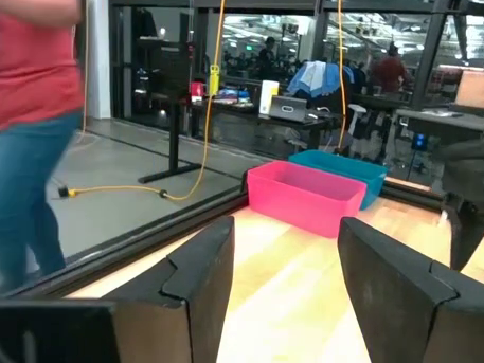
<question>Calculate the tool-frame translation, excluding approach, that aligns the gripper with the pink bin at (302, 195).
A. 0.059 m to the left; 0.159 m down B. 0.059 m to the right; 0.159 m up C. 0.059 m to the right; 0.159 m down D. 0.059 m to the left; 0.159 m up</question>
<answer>C. 0.059 m to the right; 0.159 m down</answer>
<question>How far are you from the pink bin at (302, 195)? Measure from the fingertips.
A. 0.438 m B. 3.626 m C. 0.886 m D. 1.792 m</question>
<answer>A. 0.438 m</answer>
